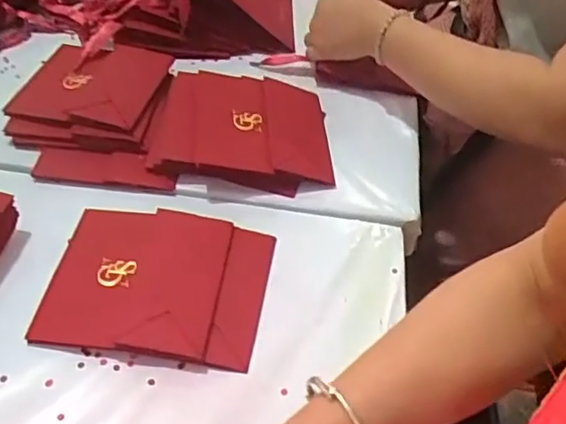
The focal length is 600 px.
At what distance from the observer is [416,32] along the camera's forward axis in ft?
2.030

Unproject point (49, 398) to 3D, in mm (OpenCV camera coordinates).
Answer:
(-171, 137, 443)

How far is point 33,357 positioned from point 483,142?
496 mm

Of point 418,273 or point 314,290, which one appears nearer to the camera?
point 314,290

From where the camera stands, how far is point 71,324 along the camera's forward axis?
1.543 ft

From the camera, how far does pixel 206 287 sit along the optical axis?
1.661ft

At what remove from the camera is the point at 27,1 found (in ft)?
2.482

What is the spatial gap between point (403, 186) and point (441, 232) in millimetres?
155

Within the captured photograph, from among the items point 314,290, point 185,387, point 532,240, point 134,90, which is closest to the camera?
point 532,240

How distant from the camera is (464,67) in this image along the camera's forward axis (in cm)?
55.8

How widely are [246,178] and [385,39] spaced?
21.1 cm

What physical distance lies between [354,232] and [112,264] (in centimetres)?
22.3

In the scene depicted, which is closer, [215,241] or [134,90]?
[215,241]

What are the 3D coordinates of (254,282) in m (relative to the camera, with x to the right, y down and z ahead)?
(-0.025, 0.061, 0.526)

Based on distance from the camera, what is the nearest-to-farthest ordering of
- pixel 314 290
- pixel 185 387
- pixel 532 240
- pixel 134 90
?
pixel 532 240, pixel 185 387, pixel 314 290, pixel 134 90

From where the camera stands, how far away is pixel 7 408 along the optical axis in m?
0.434

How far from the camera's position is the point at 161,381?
17.93 inches

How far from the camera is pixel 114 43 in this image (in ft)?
2.321

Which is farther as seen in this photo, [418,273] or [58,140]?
[418,273]

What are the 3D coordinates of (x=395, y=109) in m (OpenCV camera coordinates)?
(0.133, -0.121, 0.709)

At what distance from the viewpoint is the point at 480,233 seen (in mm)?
740

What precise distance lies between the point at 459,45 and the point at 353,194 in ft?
0.584

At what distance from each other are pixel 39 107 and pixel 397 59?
0.366 meters
